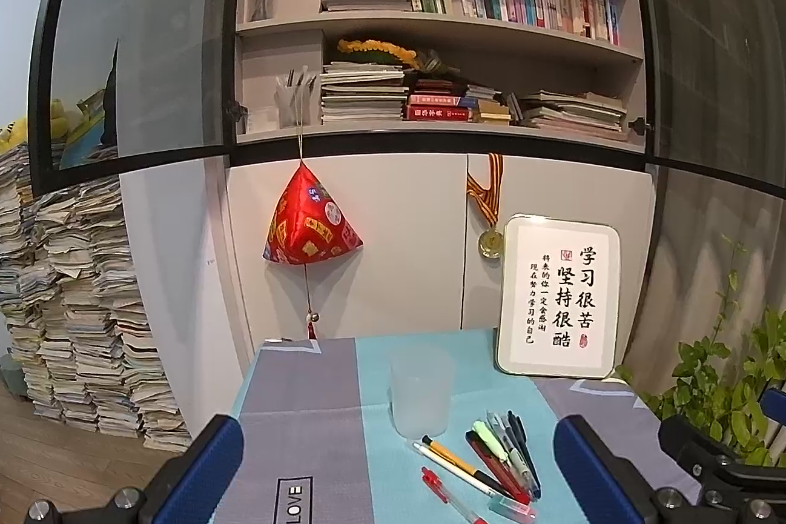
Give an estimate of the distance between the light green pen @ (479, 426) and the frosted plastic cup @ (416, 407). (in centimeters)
That's roughly 8.4 cm.
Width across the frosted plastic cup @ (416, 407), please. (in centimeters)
That'd be about 6.9 cm.
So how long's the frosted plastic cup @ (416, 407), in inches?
It comes to about 4.4 in.
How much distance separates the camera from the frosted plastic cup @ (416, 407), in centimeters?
It's about 41.3 cm away.
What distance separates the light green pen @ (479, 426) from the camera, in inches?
16.8 in, roughly.
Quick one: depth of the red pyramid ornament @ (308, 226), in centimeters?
About 63.2 cm from the camera.
